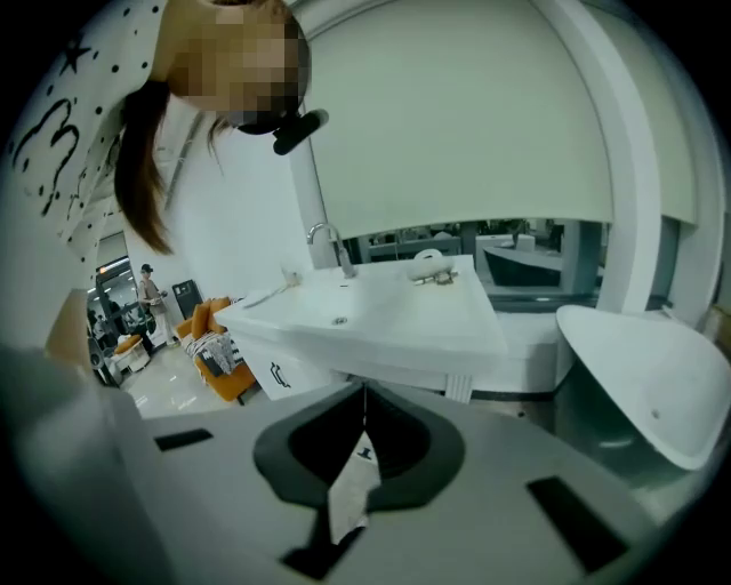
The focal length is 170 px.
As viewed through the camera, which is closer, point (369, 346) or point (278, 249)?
point (369, 346)

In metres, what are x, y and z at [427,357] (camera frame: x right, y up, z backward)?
(0.091, -0.097, -0.246)

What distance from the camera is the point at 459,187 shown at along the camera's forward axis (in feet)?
2.125

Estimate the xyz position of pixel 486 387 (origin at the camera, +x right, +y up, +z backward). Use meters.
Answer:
(0.654, -0.522, -0.775)

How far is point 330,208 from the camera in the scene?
37.22 inches

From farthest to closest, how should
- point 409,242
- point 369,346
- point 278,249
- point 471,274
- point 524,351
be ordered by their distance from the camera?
1. point 409,242
2. point 278,249
3. point 524,351
4. point 471,274
5. point 369,346

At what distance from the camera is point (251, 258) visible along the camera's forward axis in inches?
45.18

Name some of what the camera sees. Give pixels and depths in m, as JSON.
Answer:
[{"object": "sink", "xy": [378, 315], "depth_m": 0.408}]

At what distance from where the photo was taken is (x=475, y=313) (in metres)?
0.309

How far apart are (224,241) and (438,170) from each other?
67.73 inches

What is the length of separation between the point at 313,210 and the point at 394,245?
740 millimetres

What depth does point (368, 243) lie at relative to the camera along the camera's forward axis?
1480 mm

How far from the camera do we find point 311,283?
872 mm

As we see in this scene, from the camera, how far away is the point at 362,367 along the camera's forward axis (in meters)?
0.370

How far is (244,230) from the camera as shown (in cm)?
107.4

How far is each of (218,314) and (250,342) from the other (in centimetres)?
21.3

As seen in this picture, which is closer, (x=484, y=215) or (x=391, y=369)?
(x=391, y=369)

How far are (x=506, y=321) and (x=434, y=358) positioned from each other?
856mm
